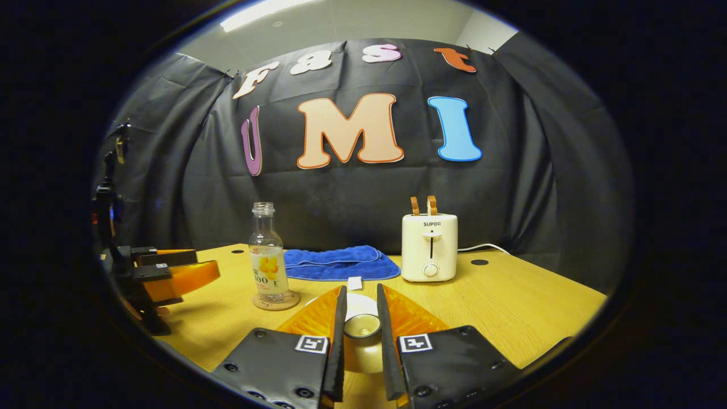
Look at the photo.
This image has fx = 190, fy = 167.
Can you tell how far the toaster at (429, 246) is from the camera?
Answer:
About 0.349 metres
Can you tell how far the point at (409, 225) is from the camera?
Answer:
About 0.371 metres
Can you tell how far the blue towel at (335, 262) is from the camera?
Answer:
About 0.466 metres
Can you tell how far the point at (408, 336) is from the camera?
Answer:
About 0.063 metres
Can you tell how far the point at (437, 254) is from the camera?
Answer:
About 0.343 metres
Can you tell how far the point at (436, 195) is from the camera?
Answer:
About 0.597 metres
